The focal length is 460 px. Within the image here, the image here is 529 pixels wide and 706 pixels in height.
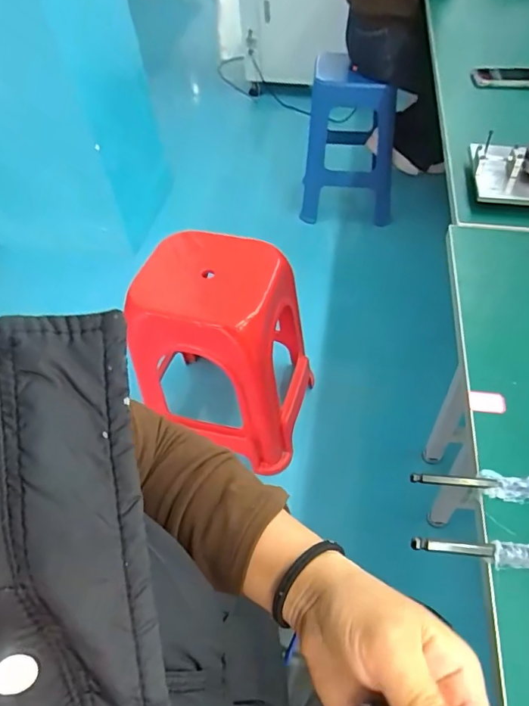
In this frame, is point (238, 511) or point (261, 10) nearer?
point (238, 511)

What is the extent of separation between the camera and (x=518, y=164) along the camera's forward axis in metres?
0.664

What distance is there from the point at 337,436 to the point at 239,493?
6.336ft

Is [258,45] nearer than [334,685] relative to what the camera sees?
No

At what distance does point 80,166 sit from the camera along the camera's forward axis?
1636mm

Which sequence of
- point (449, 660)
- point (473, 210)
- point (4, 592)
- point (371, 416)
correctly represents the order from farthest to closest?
1. point (371, 416)
2. point (473, 210)
3. point (449, 660)
4. point (4, 592)

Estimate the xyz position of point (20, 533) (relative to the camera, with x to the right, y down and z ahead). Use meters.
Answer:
(-0.062, 0.048, 0.120)

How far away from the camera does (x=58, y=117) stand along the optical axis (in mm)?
1583

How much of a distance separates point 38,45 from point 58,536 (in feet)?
5.446

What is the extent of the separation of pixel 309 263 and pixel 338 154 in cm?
43.2

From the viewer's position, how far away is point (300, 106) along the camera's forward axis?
258.9 cm

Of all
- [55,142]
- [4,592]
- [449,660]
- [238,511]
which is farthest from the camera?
[55,142]

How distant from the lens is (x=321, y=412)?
2243 mm

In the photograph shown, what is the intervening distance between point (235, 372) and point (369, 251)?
1181mm

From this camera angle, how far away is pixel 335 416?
2202 millimetres

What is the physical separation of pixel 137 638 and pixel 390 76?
69.27 inches

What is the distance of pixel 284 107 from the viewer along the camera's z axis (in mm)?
2693

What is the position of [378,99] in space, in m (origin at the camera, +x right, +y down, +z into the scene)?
(0.404, -0.834, 1.694)

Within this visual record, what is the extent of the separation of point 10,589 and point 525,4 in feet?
6.293

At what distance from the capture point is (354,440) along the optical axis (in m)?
2.097

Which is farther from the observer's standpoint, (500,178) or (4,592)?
(500,178)

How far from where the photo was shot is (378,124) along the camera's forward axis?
1.816 meters

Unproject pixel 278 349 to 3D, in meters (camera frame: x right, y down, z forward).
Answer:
(0.055, 0.004, 1.459)
